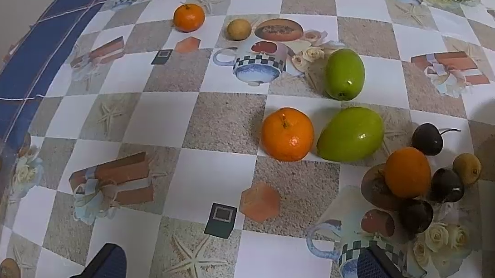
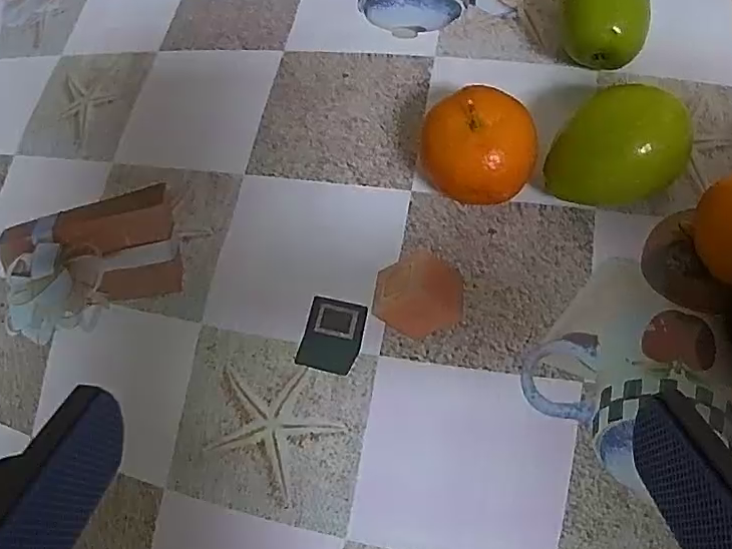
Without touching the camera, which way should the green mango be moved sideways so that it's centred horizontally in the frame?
Left.

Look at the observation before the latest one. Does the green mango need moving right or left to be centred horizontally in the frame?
Left.

